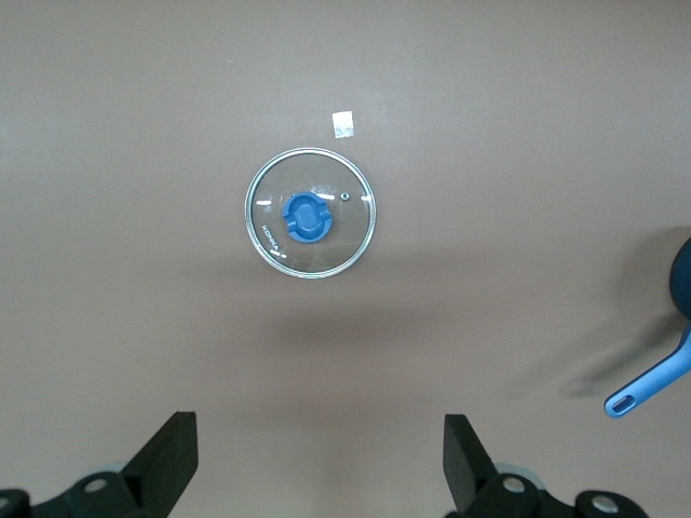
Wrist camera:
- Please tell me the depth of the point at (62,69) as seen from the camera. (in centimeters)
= 51.7
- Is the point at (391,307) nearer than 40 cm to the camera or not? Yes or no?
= No.
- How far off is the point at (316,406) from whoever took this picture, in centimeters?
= 61.4
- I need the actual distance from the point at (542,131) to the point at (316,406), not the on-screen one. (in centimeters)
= 48.8
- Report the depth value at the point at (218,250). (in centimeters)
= 56.6
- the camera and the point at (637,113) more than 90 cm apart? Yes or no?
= No.
